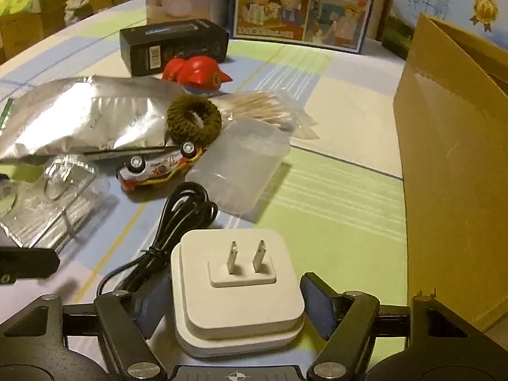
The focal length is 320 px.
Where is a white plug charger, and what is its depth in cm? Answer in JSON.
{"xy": [237, 291], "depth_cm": 12.6}
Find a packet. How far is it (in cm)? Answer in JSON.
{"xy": [38, 202], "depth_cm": 16.8}
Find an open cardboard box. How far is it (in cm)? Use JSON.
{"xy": [483, 164], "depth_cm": 11.7}
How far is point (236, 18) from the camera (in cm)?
43.8
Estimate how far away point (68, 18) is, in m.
0.922
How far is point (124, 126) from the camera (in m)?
0.220
